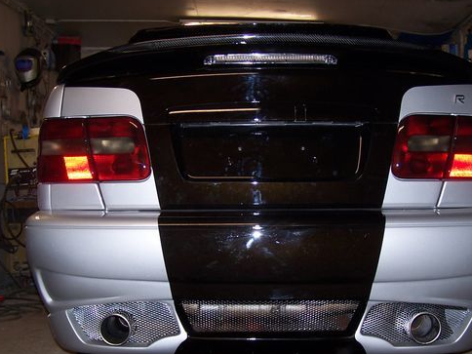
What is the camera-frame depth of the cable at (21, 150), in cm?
485.0
